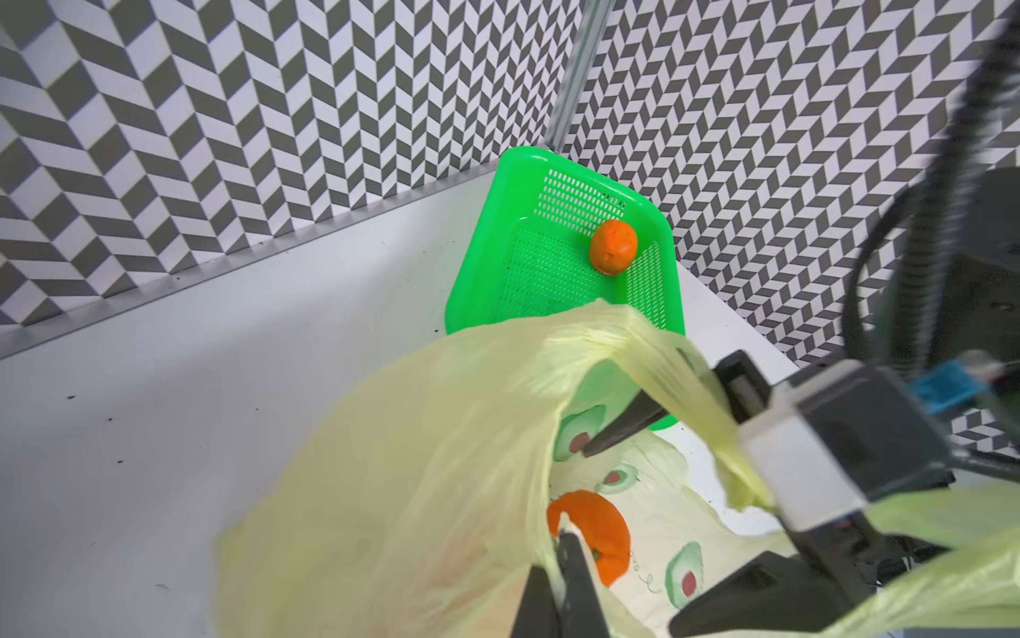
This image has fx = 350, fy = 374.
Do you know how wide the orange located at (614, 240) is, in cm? Approximately 6.7 centimeters
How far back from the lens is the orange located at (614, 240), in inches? Approximately 20.4 inches
